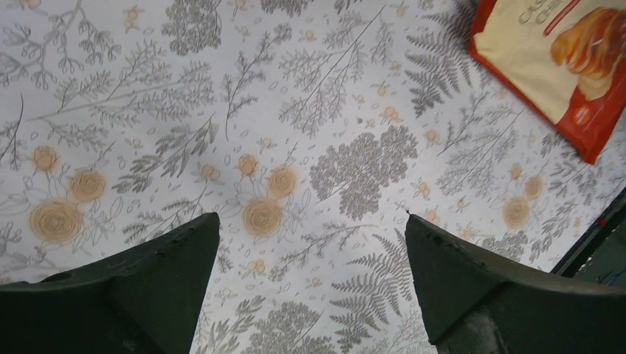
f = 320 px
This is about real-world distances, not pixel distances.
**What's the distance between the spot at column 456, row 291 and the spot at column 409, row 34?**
12.8 in

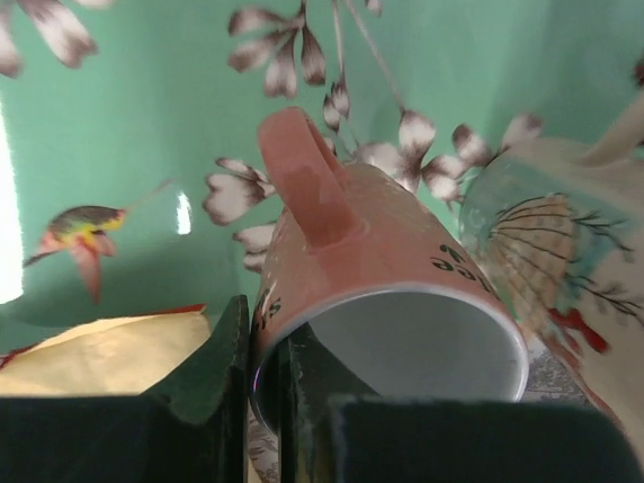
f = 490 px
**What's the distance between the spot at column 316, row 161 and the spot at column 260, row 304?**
1.6 in

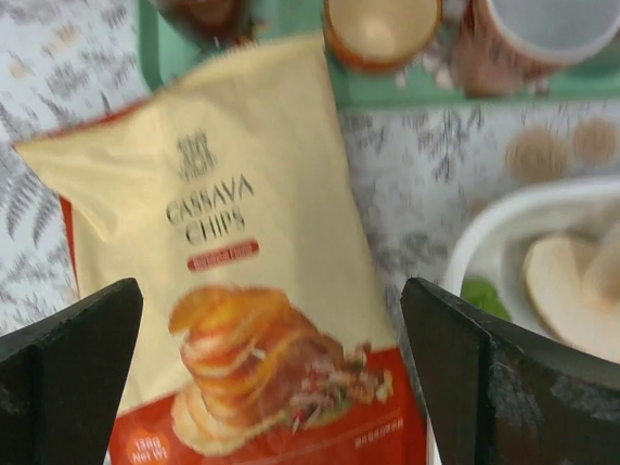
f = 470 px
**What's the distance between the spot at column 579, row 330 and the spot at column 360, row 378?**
4.7 in

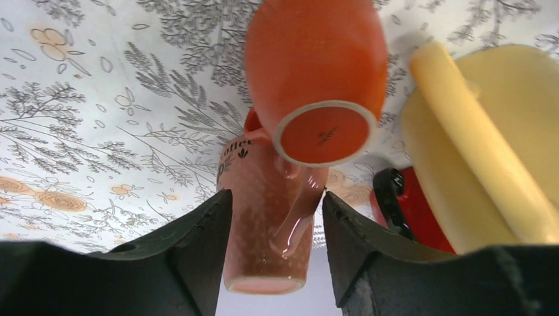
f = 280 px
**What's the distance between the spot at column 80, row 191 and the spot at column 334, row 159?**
9.2 in

